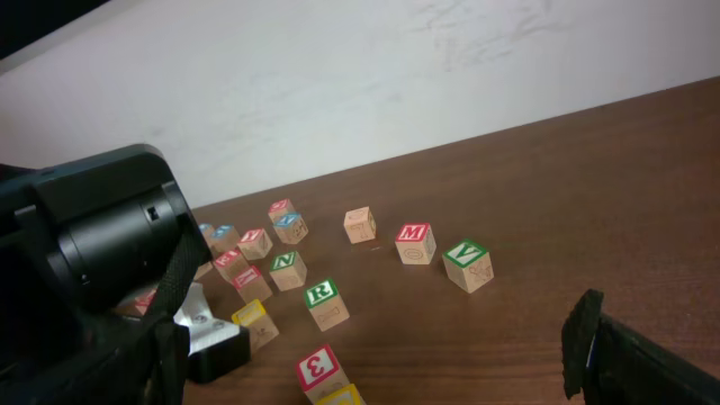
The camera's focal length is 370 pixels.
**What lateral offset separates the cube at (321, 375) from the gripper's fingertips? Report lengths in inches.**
left: 1.1 in

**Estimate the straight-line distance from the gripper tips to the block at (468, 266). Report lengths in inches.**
9.2 in

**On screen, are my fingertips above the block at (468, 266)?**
no

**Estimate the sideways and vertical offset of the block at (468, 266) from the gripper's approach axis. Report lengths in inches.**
right: 3.7 in, down: 4.2 in

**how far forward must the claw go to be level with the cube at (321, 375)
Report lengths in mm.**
117 mm

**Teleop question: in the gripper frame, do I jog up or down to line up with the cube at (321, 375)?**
down

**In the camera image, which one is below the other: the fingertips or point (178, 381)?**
point (178, 381)

